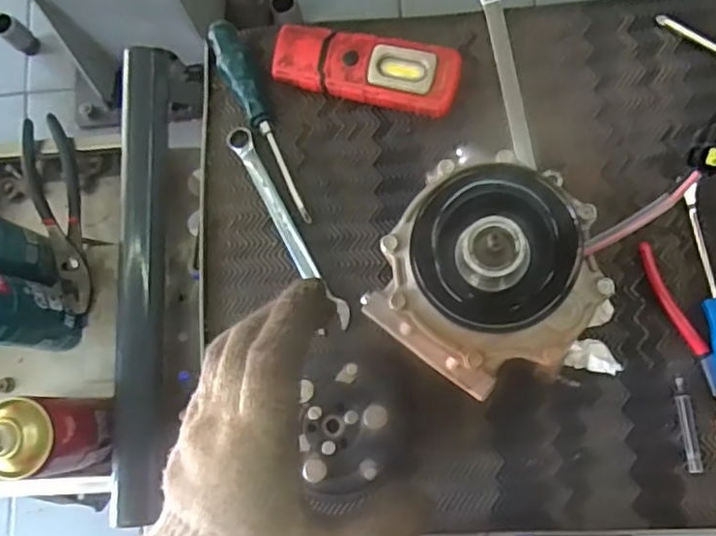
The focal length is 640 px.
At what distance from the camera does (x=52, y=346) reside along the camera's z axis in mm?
634

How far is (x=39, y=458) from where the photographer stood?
0.491m

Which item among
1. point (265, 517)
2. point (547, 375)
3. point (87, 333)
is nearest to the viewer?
point (265, 517)

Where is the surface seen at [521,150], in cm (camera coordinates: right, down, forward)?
(14.2, -10.1, 56.0)

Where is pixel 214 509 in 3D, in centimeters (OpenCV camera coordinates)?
(-6.5, 11.0, 28.9)

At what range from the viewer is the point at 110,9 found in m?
1.289

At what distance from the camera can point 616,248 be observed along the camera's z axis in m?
0.525

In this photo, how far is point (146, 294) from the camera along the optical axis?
0.606 metres

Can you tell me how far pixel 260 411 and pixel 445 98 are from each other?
35.3 cm

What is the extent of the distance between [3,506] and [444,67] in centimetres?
138.2

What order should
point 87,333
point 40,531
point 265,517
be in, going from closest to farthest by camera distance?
point 265,517
point 87,333
point 40,531

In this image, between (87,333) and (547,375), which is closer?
(547,375)

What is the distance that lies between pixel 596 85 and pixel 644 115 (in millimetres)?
48

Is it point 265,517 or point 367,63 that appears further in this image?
point 367,63

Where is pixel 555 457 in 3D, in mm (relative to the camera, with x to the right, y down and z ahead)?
(158, 152, 500)

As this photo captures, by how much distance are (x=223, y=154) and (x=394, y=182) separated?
0.154 m

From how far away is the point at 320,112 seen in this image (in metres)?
0.586

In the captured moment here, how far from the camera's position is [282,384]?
0.299 m

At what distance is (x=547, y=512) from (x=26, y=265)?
53.7cm

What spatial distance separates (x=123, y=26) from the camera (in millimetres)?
1327

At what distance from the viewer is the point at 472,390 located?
0.419 meters

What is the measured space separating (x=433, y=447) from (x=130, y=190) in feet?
1.208

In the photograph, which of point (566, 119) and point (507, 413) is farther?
point (566, 119)
